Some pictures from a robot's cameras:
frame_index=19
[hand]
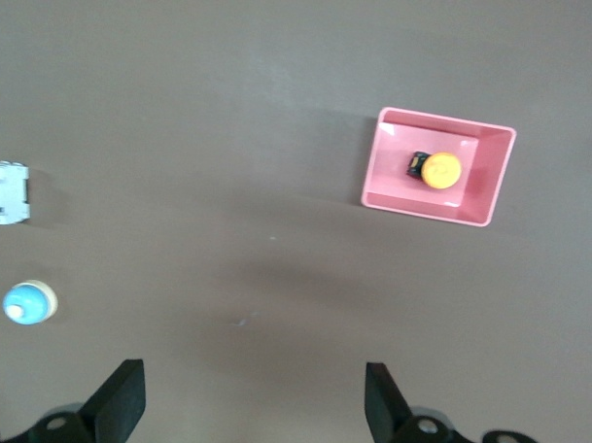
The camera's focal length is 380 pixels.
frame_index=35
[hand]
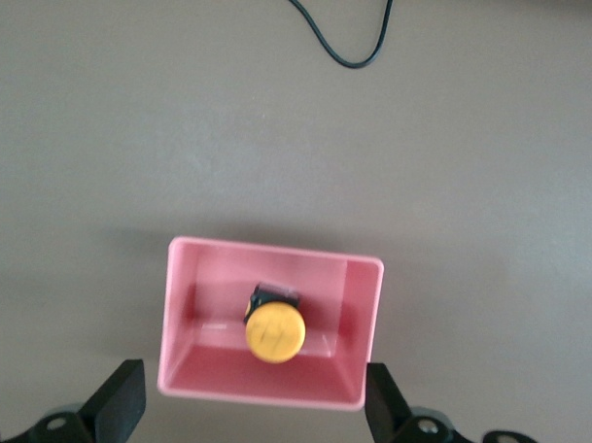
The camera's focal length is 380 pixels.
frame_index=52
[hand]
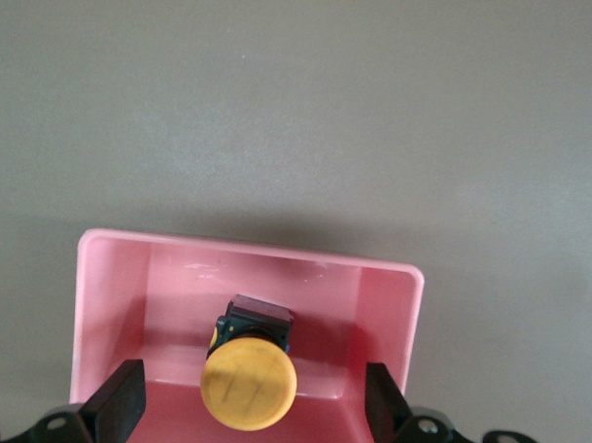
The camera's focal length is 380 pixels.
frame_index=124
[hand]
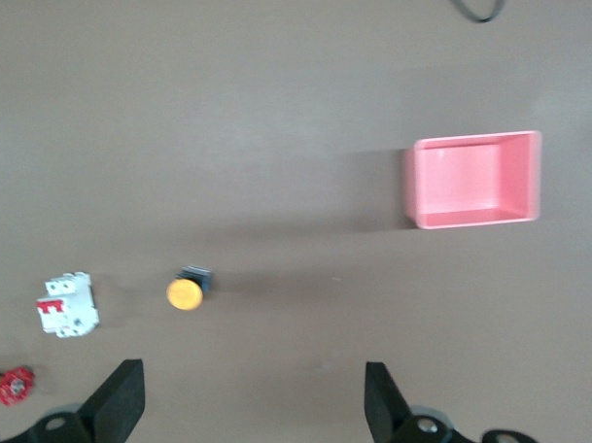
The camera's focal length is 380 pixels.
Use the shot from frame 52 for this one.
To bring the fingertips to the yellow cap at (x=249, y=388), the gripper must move 0.003 m to the left, 0.000 m down and 0.013 m back.
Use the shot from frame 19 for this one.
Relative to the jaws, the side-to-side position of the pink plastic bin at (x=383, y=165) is 0.142 m to the right.
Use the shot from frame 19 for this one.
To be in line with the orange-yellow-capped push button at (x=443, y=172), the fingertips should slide 0.183 m to the right.
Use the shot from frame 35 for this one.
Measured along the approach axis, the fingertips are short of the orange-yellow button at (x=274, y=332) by 0.079 m.
